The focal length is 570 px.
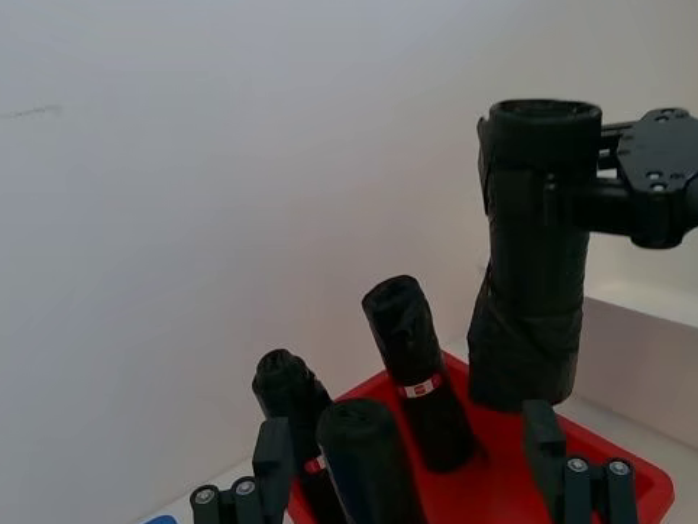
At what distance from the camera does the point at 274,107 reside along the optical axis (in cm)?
49.8

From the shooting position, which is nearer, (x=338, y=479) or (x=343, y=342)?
(x=338, y=479)

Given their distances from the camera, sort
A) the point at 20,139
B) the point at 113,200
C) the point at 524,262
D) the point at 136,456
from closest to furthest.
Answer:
the point at 524,262 < the point at 20,139 < the point at 113,200 < the point at 136,456

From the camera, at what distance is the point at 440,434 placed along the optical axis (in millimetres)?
435

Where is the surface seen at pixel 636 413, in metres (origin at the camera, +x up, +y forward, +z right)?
(-0.116, 0.428, 0.221)

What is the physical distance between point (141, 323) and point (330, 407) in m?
0.251

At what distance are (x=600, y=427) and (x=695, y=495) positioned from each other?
89mm

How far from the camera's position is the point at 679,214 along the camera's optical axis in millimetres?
207

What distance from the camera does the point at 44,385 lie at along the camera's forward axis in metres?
0.467

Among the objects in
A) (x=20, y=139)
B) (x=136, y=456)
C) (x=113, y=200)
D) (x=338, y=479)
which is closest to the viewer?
(x=338, y=479)

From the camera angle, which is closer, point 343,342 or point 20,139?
point 20,139

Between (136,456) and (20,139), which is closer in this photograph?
(20,139)

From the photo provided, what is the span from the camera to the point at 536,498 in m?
0.403

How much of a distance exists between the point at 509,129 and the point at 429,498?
0.311 meters

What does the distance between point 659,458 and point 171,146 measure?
1.457ft

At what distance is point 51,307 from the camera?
457 millimetres

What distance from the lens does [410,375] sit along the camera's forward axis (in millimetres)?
413

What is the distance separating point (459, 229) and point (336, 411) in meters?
0.357

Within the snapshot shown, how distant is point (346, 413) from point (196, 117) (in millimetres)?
294

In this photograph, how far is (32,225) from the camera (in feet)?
1.444

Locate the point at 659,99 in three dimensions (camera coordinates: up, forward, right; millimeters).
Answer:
(211, 705, 402)

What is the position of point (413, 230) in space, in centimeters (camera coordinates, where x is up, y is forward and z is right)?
(3.2, 58.6, 6.7)

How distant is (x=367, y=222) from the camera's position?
56.1 cm
